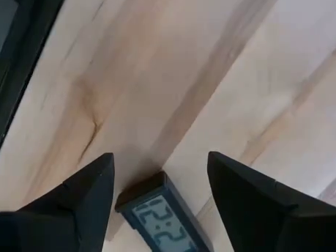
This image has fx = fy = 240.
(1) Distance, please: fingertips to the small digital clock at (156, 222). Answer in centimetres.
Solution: 5.3 centimetres.
